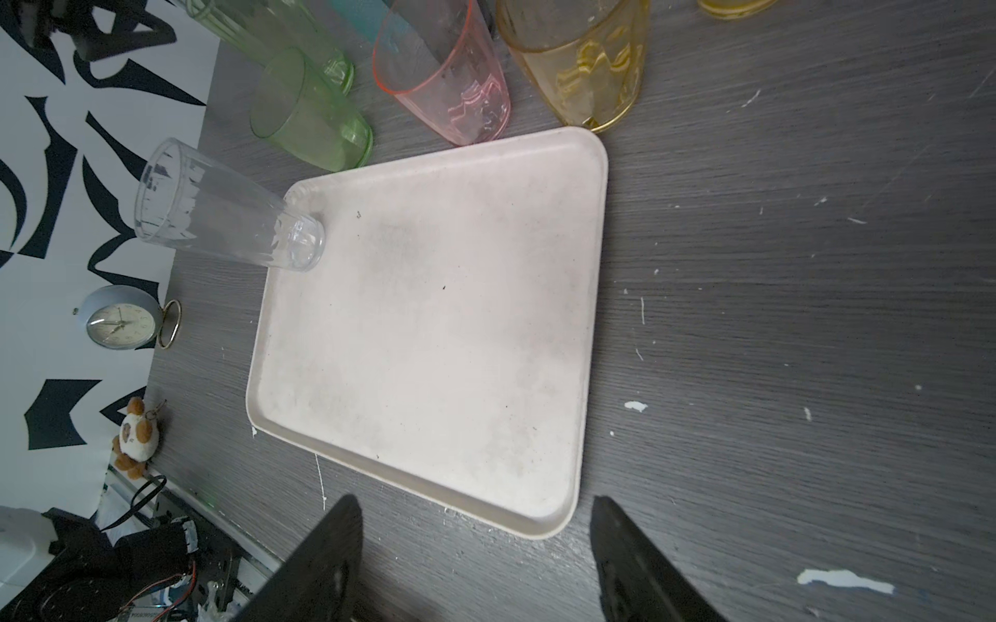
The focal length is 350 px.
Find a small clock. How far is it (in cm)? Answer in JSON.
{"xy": [119, 312], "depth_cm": 48.5}
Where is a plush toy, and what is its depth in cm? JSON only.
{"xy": [136, 441], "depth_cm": 47.6}
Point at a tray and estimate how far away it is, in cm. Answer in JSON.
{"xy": [420, 368], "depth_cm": 30.0}
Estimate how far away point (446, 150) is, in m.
0.328
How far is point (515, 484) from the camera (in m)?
0.248
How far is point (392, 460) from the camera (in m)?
0.301
